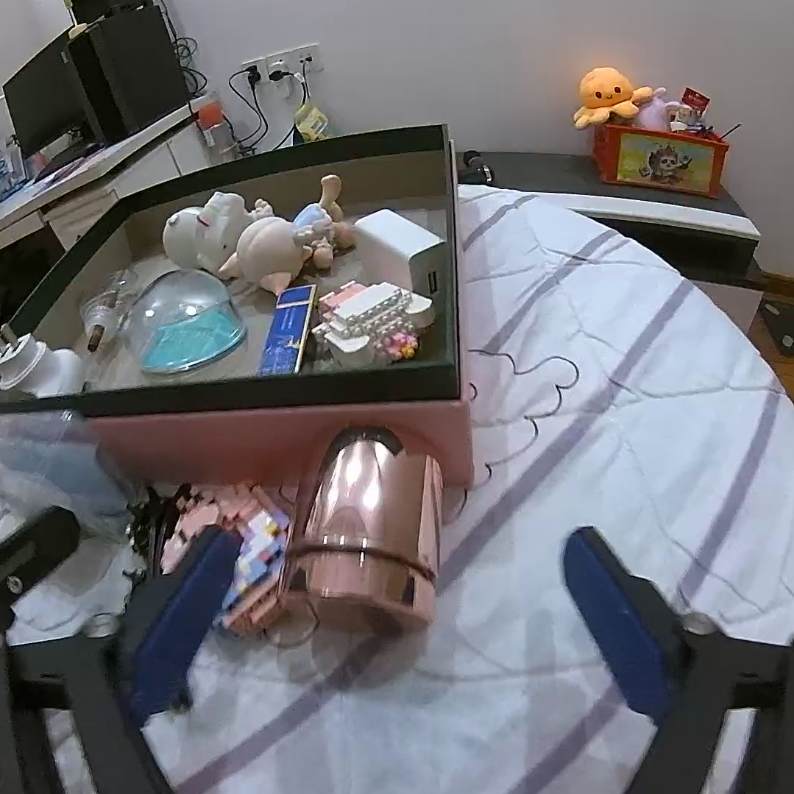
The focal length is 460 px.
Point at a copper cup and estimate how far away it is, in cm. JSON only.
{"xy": [366, 536], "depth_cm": 11.5}
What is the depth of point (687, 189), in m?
0.85
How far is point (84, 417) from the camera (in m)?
0.15
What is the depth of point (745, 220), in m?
0.77
